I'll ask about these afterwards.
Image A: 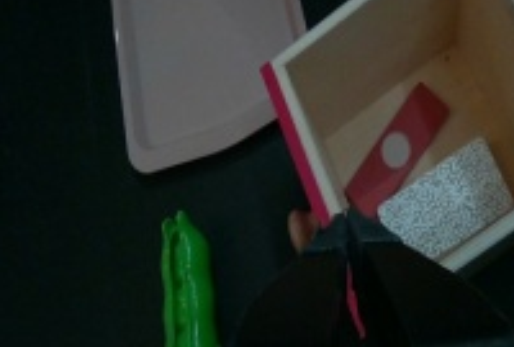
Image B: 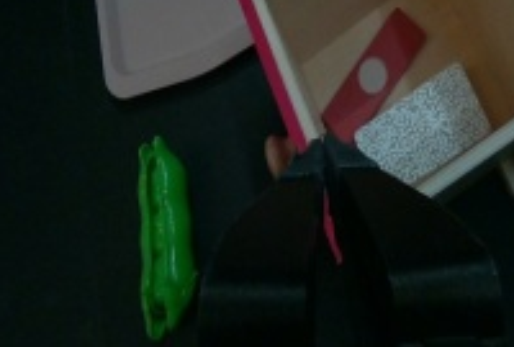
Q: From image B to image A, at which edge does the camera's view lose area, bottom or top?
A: bottom
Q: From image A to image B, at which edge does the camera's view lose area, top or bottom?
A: top
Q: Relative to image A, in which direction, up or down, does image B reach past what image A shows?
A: down
